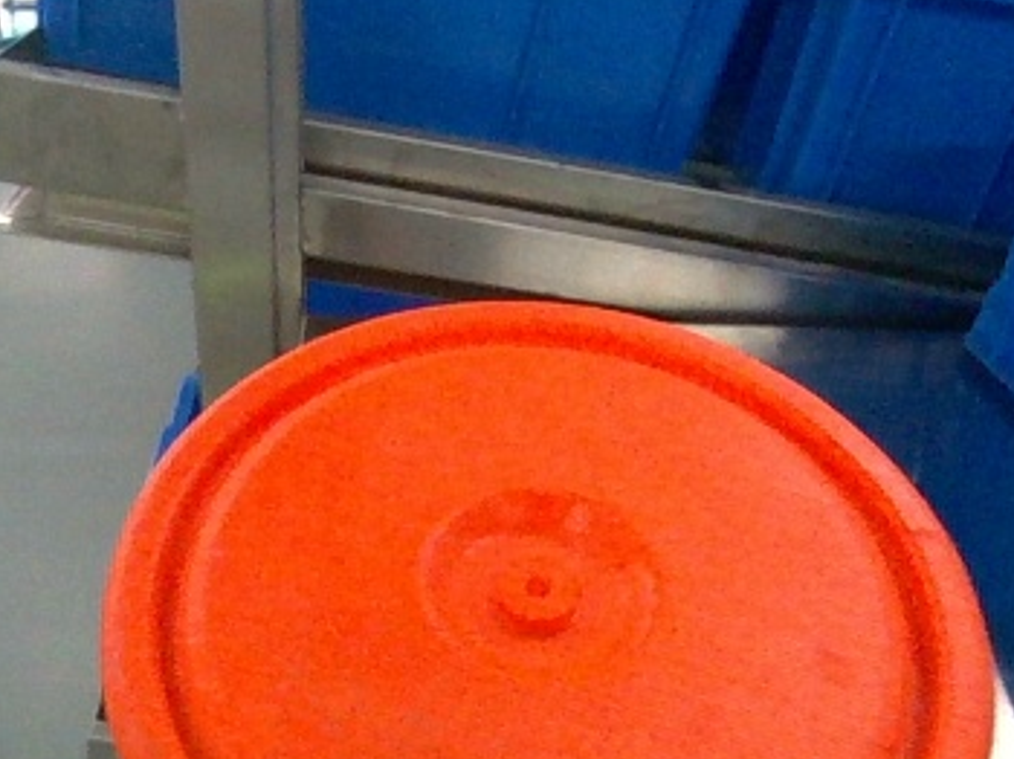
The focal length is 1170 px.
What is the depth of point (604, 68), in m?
0.767
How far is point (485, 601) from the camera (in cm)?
6.5
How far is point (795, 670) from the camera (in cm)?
6.4
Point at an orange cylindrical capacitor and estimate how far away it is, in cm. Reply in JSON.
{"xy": [546, 650], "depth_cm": 6.4}
